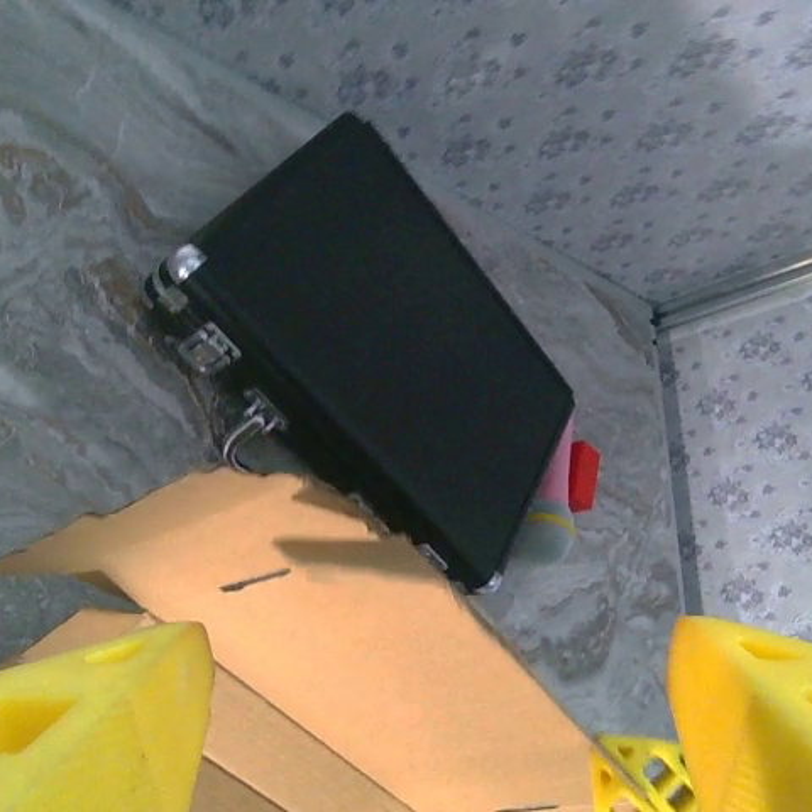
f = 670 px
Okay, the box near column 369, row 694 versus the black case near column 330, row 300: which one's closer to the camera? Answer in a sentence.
The box is the nearer one.
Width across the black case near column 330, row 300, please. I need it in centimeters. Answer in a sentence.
It's about 28.9 centimetres across.
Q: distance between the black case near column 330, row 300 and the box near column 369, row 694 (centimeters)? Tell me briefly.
Approximately 22.9 centimetres.
